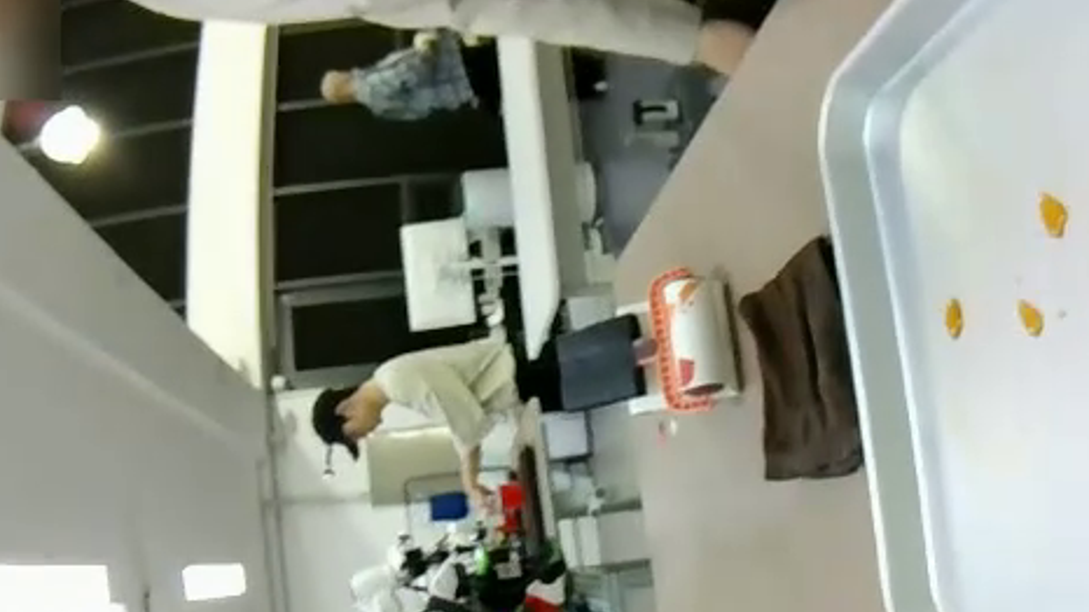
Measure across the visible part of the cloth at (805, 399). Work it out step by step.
True size: about 16.0 cm
Endpoints: (783, 267), (818, 476)
Apparent size = sqrt((818 - 783)^2 + (476 - 267)^2) = 212 px
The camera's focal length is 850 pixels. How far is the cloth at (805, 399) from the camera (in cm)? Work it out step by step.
Distance = focal length * true size / apparent size = 850 * 16.0 / 212 = 64.2 cm
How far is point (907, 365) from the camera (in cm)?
49.6
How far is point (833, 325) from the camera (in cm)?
57.7
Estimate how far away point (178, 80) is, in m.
4.903
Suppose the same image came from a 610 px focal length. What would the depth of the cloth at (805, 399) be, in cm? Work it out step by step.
Distance = focal length * true size / apparent size = 610 * 16.0 / 212 = 46.0 cm
